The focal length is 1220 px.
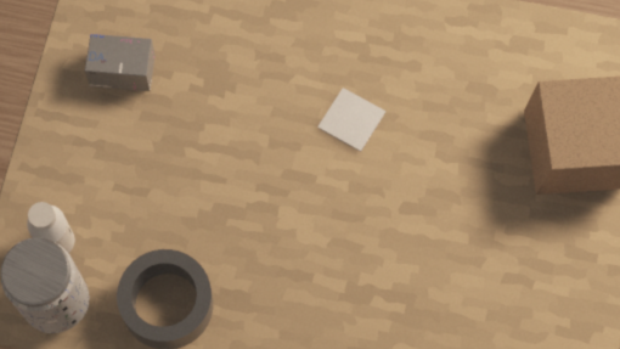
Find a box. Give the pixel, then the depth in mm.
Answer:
(582, 135), 1439 mm

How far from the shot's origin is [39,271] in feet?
4.313

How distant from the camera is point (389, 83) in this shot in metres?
1.552

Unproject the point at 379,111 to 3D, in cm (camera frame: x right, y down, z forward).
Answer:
(8.7, -7.9, 153.4)

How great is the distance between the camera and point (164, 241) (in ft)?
4.830

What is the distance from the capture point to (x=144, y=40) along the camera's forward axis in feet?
4.954

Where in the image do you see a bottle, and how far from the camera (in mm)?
[50, 225], 1374 mm

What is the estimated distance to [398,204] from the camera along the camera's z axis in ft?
4.911

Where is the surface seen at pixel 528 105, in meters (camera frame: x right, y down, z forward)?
(0.266, -0.084, 1.519)

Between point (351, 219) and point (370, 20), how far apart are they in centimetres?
27.0

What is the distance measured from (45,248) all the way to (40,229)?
0.056 meters

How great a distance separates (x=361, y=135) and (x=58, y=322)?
1.432 ft

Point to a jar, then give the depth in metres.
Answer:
(44, 285), 1.310 metres

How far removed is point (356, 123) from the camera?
5.010 ft

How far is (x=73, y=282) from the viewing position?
133.2 cm

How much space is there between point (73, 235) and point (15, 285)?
16.6cm

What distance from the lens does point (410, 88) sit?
155.0 cm
